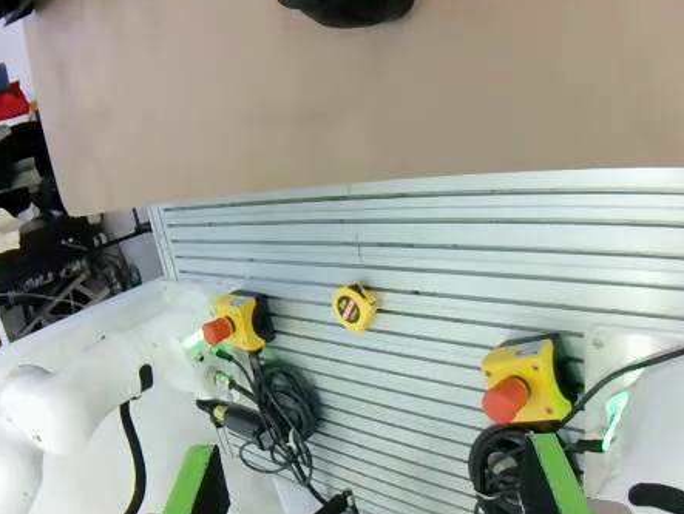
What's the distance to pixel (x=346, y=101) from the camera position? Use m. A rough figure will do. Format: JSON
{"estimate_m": 0.47}
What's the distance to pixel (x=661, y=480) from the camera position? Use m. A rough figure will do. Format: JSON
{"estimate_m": 0.35}
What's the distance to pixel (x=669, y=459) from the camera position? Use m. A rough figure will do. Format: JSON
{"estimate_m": 0.37}
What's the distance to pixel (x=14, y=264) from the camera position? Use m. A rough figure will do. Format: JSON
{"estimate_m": 2.44}
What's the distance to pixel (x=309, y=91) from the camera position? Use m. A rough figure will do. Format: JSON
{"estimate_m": 0.50}
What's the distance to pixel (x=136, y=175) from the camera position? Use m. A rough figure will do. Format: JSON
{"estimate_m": 0.75}
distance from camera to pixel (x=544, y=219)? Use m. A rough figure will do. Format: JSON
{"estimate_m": 0.53}
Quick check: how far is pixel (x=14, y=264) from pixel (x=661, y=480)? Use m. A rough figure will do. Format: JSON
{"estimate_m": 2.80}
